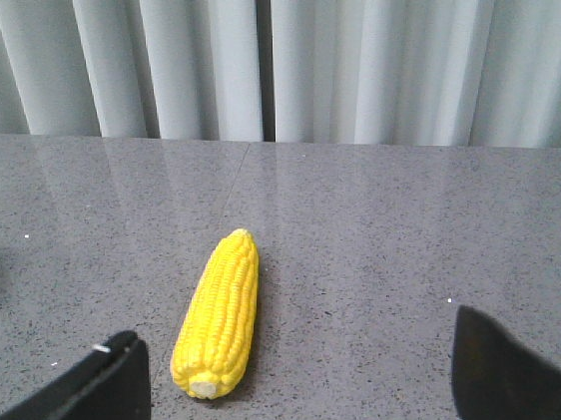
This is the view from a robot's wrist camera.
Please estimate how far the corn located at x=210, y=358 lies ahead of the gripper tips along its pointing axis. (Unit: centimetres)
17.1 centimetres more.

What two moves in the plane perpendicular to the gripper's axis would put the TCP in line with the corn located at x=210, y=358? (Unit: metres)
The sideways and vertical offset from the gripper's axis to the corn located at x=210, y=358 is 0.059 metres to the left and 0.120 metres down.

